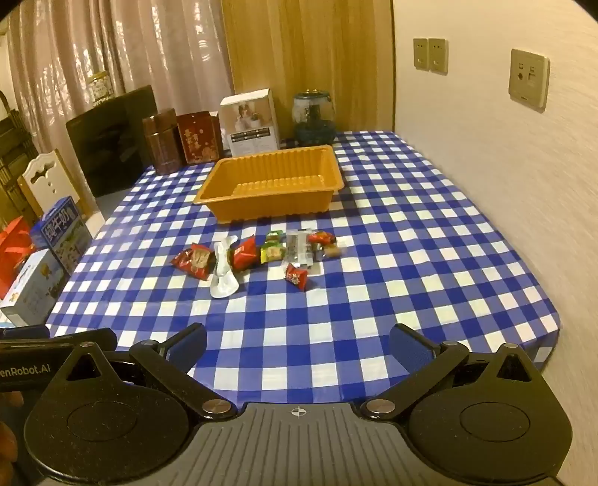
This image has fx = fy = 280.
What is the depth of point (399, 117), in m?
0.791
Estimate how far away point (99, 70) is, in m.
1.124
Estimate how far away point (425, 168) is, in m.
0.630
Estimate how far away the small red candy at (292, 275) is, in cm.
38.5
